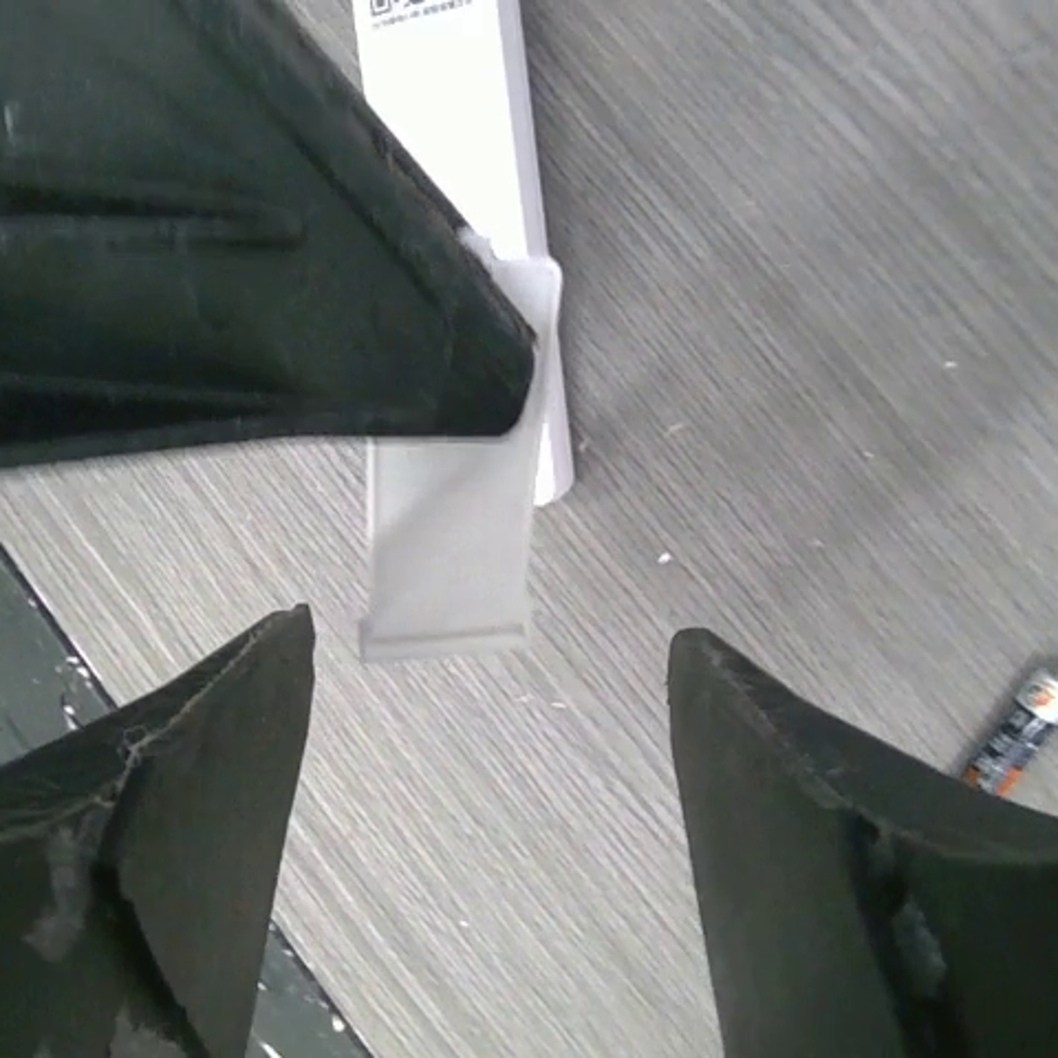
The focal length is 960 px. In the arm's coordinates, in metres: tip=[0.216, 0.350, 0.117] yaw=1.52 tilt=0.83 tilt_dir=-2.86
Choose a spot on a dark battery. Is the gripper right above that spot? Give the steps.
Dark battery: pixel (1048, 695)
Where the gripper would land: (486, 639)
Error right in the image ~ 0.097 m
Error up in the image ~ -0.026 m
Image right, in the arm's axes = (cos(yaw), sin(yaw)) = (cos(1.52), sin(1.52)) = (0.051, 0.999)
Image up, in the arm's axes = (-sin(yaw), cos(yaw)) = (-0.999, 0.051)
Move = error right * image right + error up * image up = 0.097 * (0.051, 0.999) + (-0.026) * (-0.999, 0.051) = (0.031, 0.096) m
Target = tip + move = (0.216, 0.350) + (0.031, 0.096) = (0.247, 0.446) m
Distance to move = sqrt(0.031**2 + 0.096**2) = 0.101 m
Lined up (within 0.02 m)? 0.101 >= 0.02, so no
